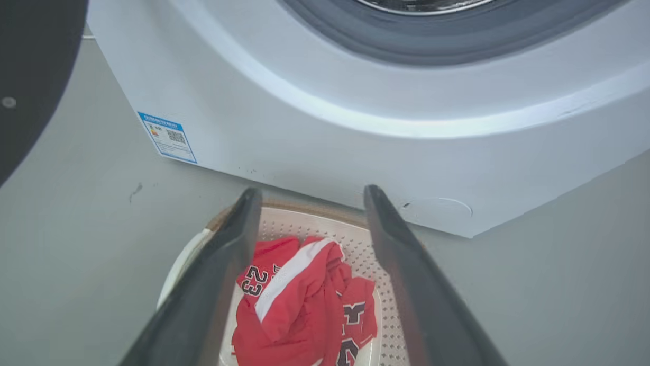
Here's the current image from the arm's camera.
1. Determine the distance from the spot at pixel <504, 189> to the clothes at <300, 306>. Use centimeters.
31.7 centimeters
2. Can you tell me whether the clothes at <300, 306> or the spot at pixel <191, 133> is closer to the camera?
the clothes at <300, 306>
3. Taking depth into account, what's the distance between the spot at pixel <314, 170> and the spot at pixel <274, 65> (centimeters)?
17.4 centimeters
